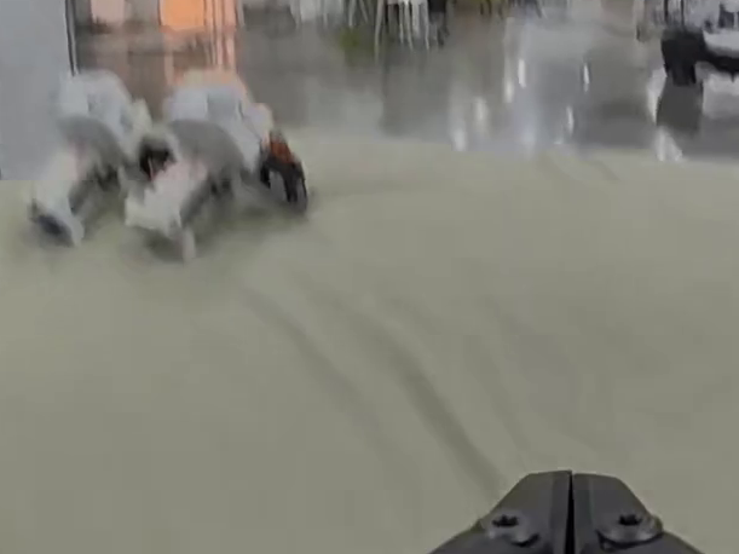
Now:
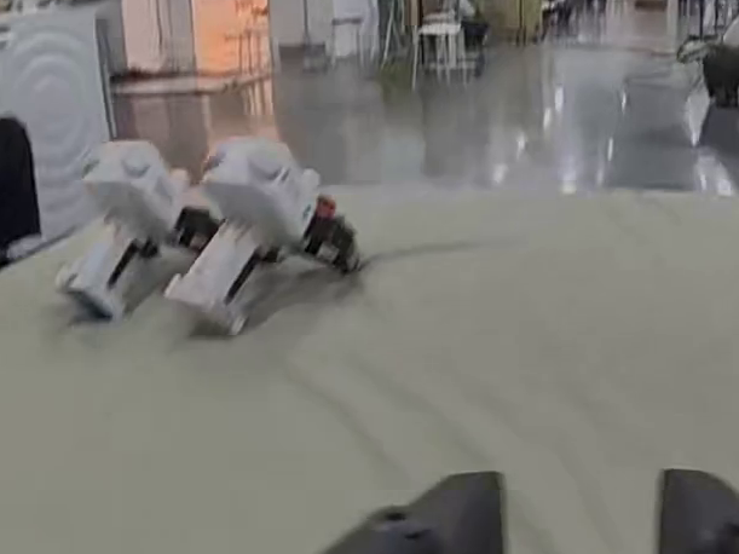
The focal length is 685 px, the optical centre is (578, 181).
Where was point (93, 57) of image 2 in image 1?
[60, 8]
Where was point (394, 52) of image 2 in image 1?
[359, 17]
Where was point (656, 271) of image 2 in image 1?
[592, 222]
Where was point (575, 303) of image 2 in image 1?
[513, 245]
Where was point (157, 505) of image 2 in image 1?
[113, 404]
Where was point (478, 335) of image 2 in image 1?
[419, 269]
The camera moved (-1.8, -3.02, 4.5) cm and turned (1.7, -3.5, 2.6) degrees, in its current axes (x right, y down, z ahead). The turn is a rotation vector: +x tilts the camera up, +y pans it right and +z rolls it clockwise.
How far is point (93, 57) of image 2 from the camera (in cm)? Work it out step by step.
Match in image 1: (60, 8)
Lens distortion: too large to triangulate
Depth by eye ≈ 213.4 cm
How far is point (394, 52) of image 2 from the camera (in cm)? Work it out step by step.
Match in image 1: (359, 17)
Lens distortion: too large to triangulate
Depth by eye ≈ 638.9 cm
